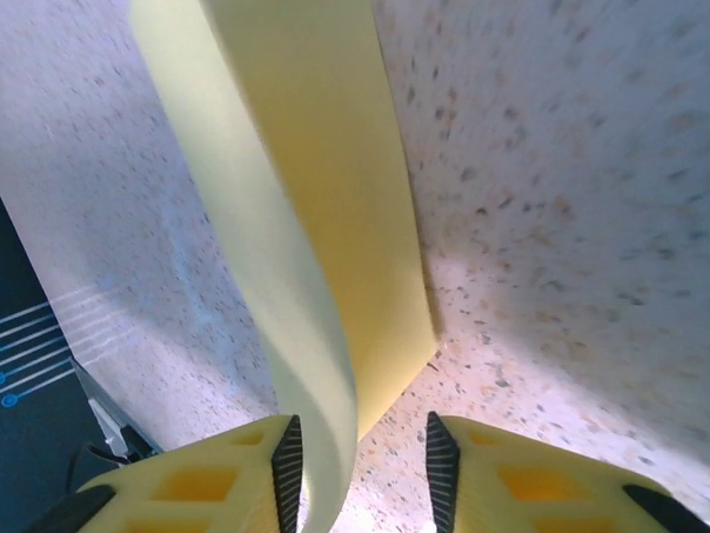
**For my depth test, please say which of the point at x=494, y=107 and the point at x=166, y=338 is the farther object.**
the point at x=166, y=338

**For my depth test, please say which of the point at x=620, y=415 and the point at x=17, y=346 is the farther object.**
the point at x=17, y=346

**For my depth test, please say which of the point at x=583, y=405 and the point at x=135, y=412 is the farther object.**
the point at x=135, y=412

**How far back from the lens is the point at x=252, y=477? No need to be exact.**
7 cm

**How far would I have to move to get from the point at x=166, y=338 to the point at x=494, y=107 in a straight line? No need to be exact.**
26 cm

